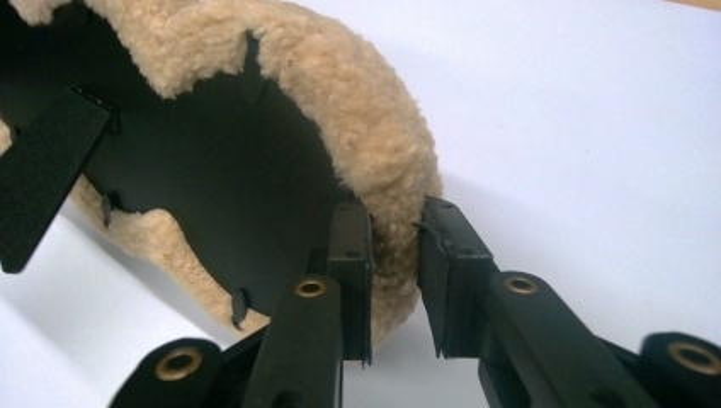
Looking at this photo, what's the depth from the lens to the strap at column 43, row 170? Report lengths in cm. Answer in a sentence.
The strap at column 43, row 170 appears at a camera distance of 14.2 cm.

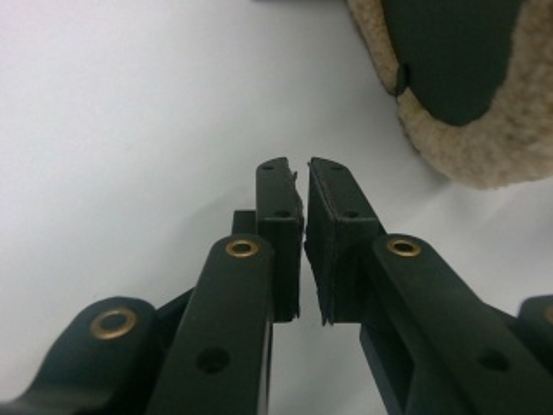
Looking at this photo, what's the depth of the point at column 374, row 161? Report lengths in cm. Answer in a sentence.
The point at column 374, row 161 appears at a camera distance of 15.6 cm.

